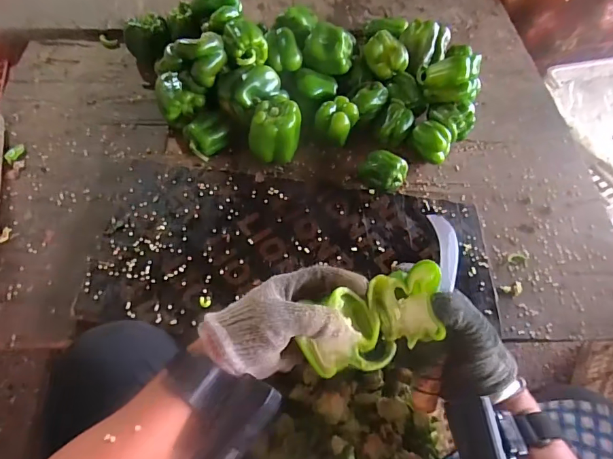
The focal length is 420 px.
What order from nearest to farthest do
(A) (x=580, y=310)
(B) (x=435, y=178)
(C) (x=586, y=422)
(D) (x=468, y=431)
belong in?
(D) (x=468, y=431) → (C) (x=586, y=422) → (A) (x=580, y=310) → (B) (x=435, y=178)

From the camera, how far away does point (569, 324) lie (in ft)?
1.903

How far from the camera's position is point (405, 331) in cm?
37.2

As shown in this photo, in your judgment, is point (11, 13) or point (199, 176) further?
point (11, 13)

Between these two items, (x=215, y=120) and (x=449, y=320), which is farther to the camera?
(x=215, y=120)

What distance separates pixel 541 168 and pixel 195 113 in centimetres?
58.3

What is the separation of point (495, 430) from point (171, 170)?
53.1cm

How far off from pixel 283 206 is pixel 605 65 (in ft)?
2.908

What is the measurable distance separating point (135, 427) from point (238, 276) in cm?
26.8

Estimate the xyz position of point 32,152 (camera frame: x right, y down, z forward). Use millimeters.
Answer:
(-435, -123, 671)

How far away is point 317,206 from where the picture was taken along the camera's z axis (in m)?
0.625

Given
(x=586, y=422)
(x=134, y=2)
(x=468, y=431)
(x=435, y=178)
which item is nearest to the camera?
(x=468, y=431)

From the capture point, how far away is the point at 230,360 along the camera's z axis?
350 millimetres

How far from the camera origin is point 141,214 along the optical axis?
0.605 m

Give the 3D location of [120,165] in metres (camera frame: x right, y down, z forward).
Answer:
(-0.292, -0.101, 0.662)

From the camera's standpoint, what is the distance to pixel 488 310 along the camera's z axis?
56.1cm

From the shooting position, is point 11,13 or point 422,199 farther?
point 11,13

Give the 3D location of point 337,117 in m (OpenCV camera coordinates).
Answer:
(0.049, -0.178, 0.671)

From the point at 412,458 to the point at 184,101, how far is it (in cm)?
63.1

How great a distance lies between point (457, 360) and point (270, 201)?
1.171 ft

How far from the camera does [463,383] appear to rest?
35.6cm

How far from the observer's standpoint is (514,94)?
79.8 centimetres

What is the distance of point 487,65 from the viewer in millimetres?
843
